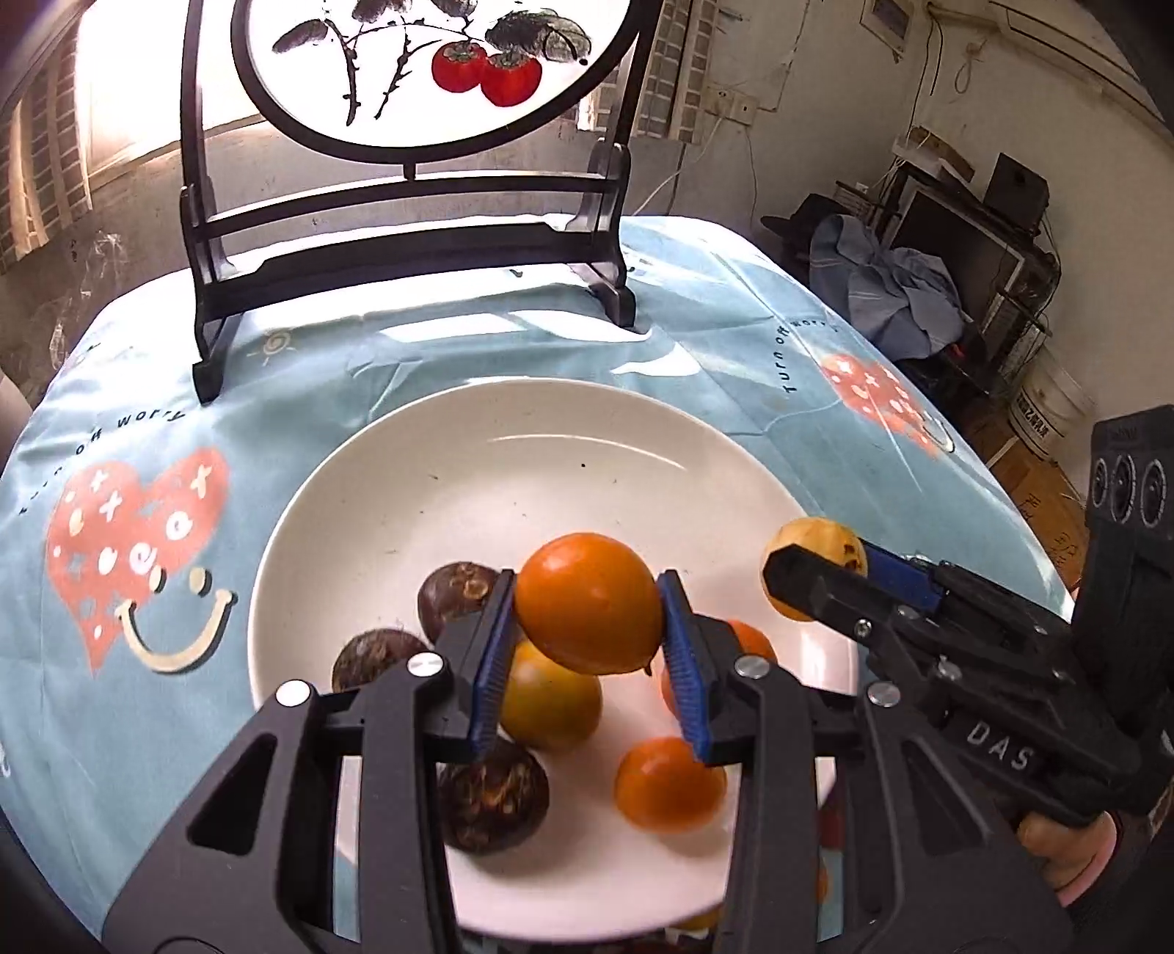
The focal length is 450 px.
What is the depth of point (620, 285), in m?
0.365
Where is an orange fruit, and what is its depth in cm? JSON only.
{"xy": [585, 594], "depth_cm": 9.9}
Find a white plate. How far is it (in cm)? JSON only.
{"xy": [483, 472], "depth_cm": 22.7}
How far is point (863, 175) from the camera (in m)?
1.041
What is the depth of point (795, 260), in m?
0.999
